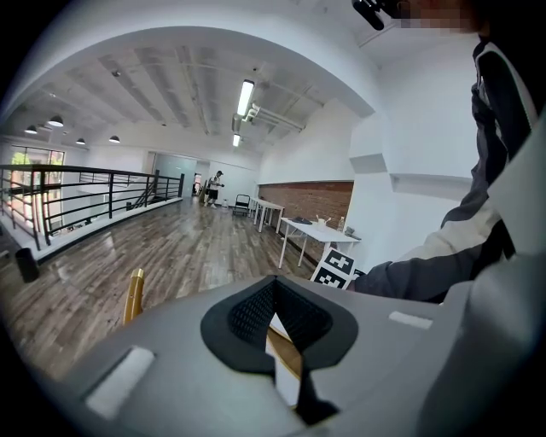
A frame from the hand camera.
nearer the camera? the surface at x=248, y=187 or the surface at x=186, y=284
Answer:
The surface at x=186, y=284
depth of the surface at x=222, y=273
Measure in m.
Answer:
1.40 meters
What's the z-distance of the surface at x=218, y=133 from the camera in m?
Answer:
4.83 meters
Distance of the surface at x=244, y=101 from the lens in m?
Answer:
2.11 meters
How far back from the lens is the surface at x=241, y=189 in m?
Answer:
5.55 meters
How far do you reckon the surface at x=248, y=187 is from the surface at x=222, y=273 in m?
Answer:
4.68 meters
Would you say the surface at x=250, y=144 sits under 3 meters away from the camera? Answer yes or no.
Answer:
No
